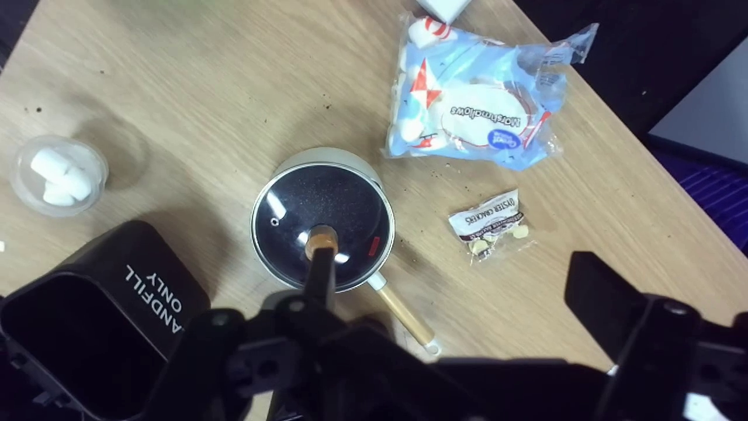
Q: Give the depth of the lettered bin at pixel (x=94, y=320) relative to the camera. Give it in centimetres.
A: 54.2 cm
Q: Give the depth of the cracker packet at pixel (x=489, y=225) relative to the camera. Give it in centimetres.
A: 59.6 cm
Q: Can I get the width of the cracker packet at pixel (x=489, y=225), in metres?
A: 0.094 m
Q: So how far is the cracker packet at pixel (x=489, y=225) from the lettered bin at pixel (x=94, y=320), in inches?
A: 20.8 in
